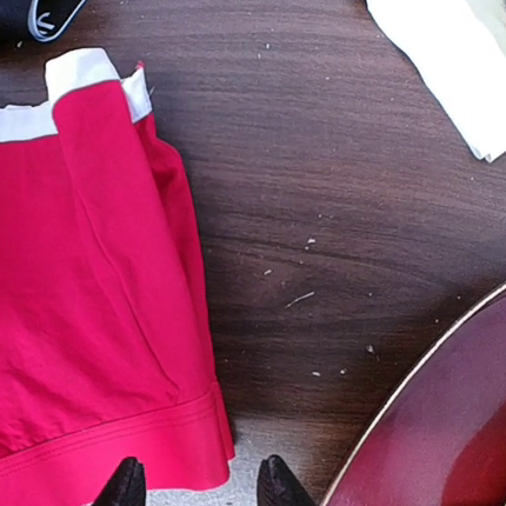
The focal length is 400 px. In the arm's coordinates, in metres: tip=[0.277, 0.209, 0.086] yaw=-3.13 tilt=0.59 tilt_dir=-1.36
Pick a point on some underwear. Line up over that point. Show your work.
Underwear: pixel (37, 258)
Spot straight below the gripper: (221, 421)
Gap right in the image ≈ -0.085 m
Gap up in the image ≈ 0.072 m
Image right, in the arm's axes = (cos(yaw), sin(yaw)) = (cos(-3.13), sin(-3.13)) = (-1.000, -0.012)
Image up, in the arm's axes = (-sin(yaw), cos(yaw)) = (0.012, -1.000)
Move = gap right · image right + gap up · image up = -0.085 · (-1.000, -0.012) + 0.072 · (0.012, -1.000) = (0.086, -0.071) m
New position = tip + move = (0.277, 0.209) + (0.086, -0.071) = (0.363, 0.138) m
Distance to move = √(0.086² + (-0.071)²) = 0.112 m
Lined up to begin with (within 0.02 m)? 0.112 ≥ 0.02, so no
